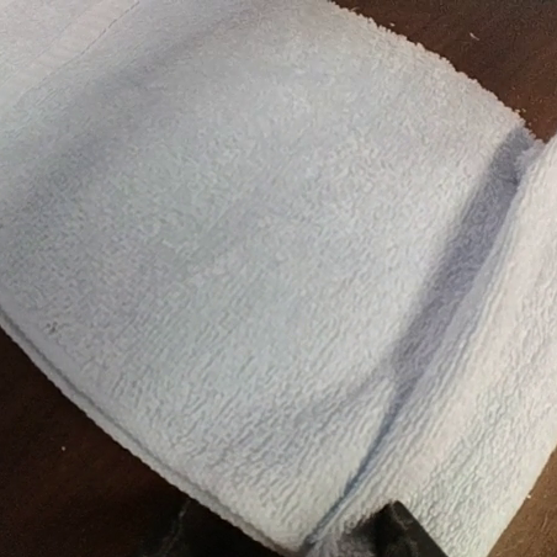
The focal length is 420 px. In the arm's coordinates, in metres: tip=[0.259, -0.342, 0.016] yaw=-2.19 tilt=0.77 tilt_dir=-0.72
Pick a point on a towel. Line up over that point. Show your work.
Towel: pixel (285, 249)
Where the gripper would land: (287, 523)
Error right in the image ≈ -0.002 m
Error up in the image ≈ 0.070 m
Image right, in the arm's axes = (cos(yaw), sin(yaw)) = (cos(-2.19), sin(-2.19)) = (-0.580, -0.814)
Image up, in the arm's axes = (-sin(yaw), cos(yaw)) = (0.814, -0.580)
Move = error right × image right + error up × image up = -0.002 × (-0.580, -0.814) + 0.070 × (0.814, -0.580) = (0.058, -0.039) m
Target = tip + move = (0.259, -0.342) + (0.058, -0.039) = (0.317, -0.381) m
Length of the move = √(0.058² + (-0.039)²) = 0.070 m
Lined up to begin with (within 0.02 m)? 0.070 ≥ 0.02, so no
